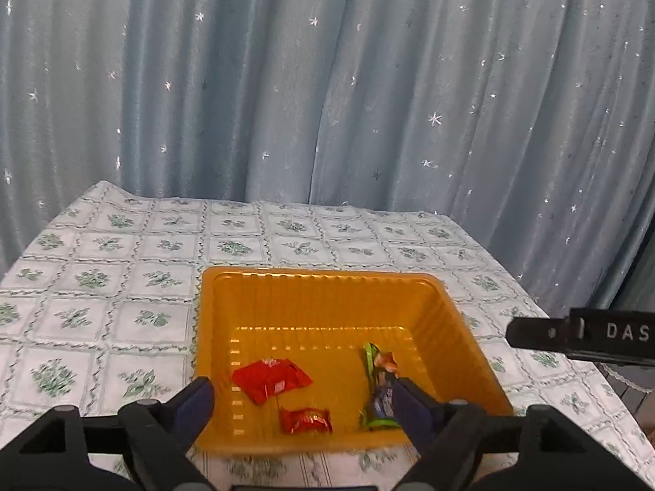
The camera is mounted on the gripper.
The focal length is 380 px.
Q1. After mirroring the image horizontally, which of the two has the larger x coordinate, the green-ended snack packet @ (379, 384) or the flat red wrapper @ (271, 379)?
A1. The flat red wrapper

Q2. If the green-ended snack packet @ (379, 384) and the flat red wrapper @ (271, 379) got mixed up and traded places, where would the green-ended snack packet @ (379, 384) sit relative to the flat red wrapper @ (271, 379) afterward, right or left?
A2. Left

